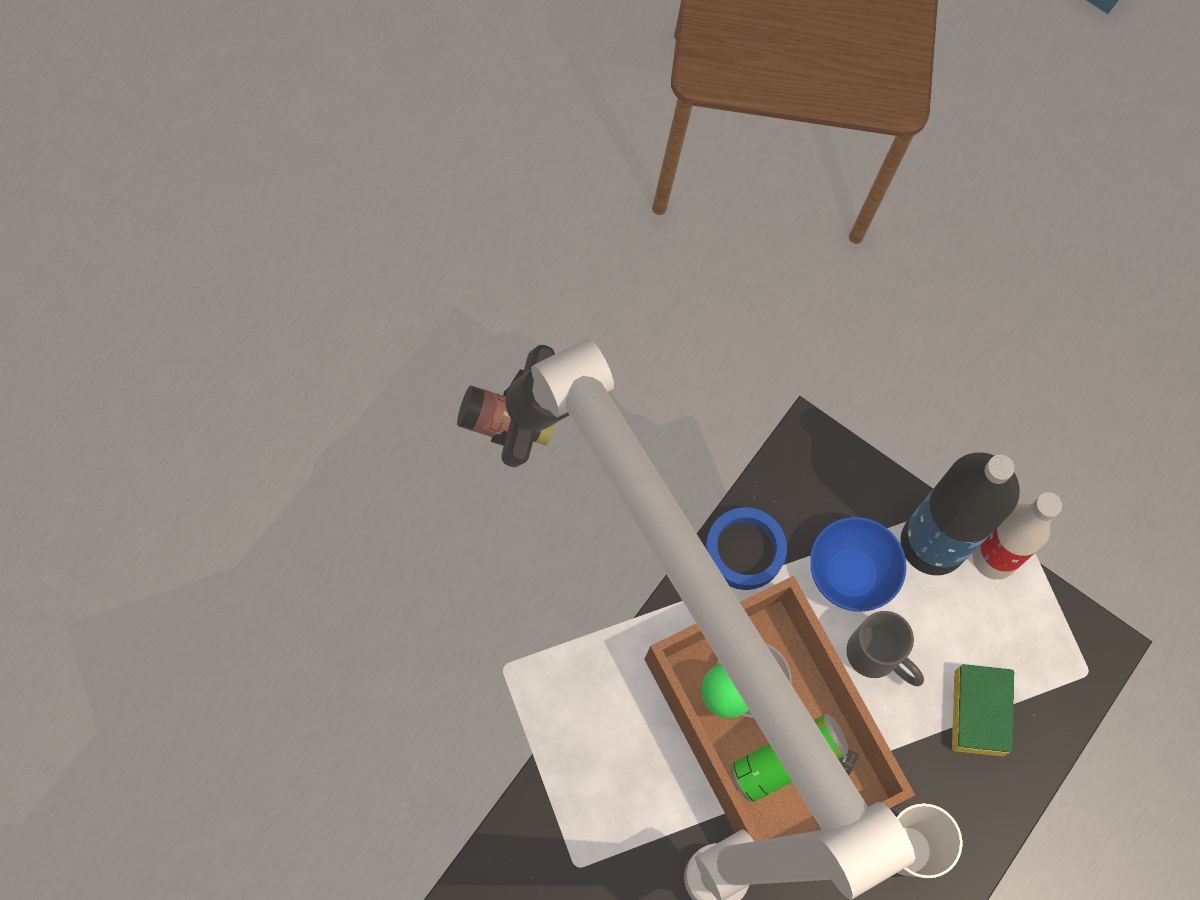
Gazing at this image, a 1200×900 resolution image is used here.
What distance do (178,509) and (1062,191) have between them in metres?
1.79

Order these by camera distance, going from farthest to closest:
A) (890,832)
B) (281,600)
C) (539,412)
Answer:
(281,600) → (539,412) → (890,832)

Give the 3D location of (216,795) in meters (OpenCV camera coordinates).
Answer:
(-0.646, 0.582, 3.179)

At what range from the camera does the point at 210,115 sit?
358.4 centimetres

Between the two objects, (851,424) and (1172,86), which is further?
(1172,86)

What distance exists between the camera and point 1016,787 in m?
2.33

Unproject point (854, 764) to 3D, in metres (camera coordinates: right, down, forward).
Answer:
(0.304, 0.375, 2.252)

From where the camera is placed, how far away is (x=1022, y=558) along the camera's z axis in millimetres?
2320

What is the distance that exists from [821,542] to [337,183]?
60.48 inches

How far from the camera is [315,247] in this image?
3.51 meters

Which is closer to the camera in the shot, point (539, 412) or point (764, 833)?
point (539, 412)

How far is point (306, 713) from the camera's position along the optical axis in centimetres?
323.5

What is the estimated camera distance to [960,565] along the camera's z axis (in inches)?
95.24

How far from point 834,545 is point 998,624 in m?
0.23

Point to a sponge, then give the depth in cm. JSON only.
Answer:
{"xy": [983, 710], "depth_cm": 232.4}

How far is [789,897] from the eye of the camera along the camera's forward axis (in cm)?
226.8

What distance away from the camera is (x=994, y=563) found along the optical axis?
2365 mm

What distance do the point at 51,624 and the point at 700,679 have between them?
1.40 m
